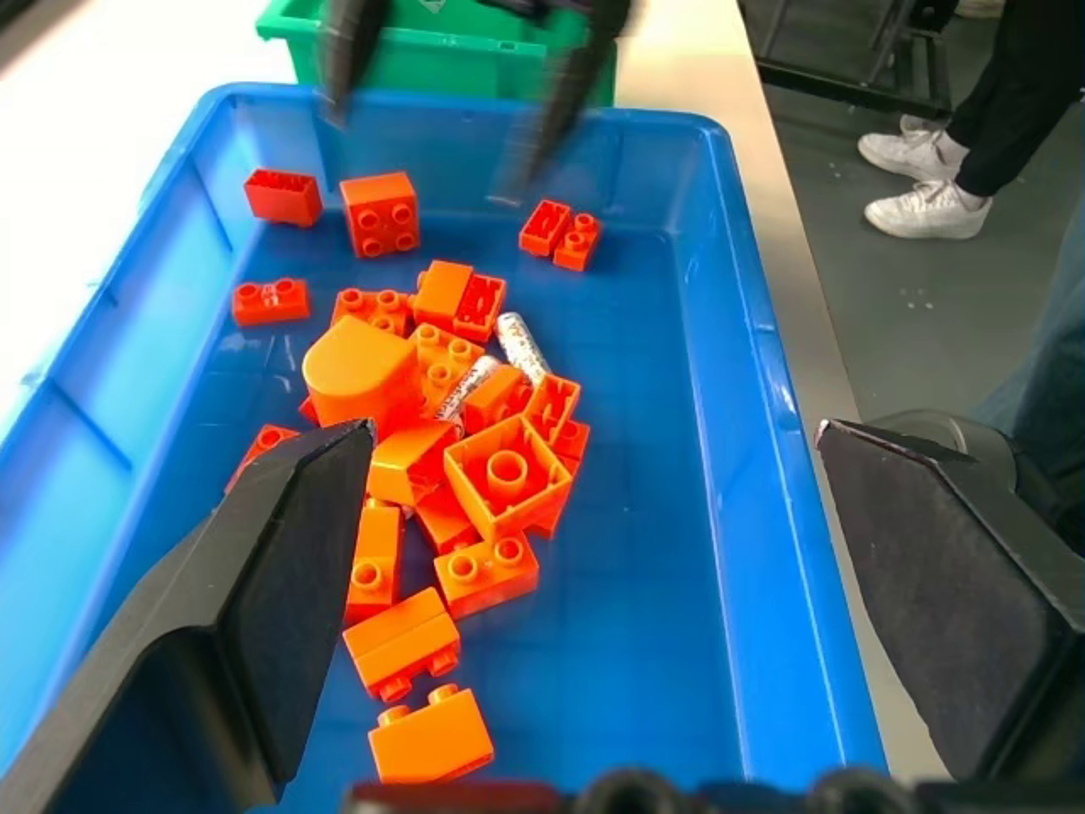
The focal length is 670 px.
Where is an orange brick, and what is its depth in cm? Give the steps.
Position in the image: (431, 745)
Opposite edges: (375, 760), (482, 719)
Size in the image = sqrt((482 - 375)**2 + (760 - 719)**2) = 115 px
Physical size ~ 2.9 cm
Depth = focal length * physical size / size in the image = 670 * 2.9 / 115 = 16.9 cm
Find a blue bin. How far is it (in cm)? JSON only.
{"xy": [680, 645], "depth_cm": 21.0}
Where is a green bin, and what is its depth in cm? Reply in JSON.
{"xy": [443, 46], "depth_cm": 29.1}
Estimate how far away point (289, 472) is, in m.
0.07
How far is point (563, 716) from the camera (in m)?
0.20
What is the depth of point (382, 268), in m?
0.30
